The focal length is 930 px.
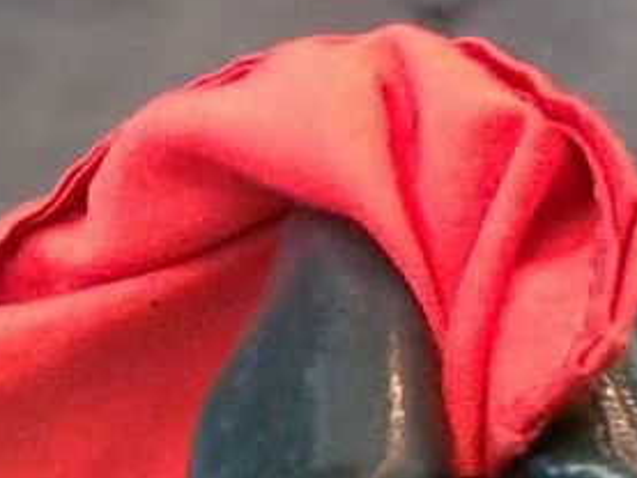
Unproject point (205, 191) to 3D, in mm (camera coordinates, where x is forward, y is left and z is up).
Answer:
(91, 11, 5)

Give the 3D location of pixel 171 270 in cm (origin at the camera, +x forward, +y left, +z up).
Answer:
(9.8, 1.6, -0.3)

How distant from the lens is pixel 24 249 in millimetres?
106

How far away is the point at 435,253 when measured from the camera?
0.210ft

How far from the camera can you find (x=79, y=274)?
0.100 metres

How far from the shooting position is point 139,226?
0.095 m

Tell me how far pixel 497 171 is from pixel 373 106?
0.52 inches

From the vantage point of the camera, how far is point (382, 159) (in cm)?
6.8

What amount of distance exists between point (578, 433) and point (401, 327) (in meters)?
0.013

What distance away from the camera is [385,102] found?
7.5cm

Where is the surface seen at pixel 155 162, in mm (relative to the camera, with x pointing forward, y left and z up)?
(93, 16, 8)

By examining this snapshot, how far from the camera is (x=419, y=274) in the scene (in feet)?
0.205

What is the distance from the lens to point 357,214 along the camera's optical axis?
0.216 feet

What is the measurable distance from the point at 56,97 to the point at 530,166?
1.375 feet

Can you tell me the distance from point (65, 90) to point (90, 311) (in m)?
0.379

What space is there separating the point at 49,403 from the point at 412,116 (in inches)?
2.10

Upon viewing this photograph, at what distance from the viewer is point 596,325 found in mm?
60

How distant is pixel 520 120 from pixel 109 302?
5.1 cm
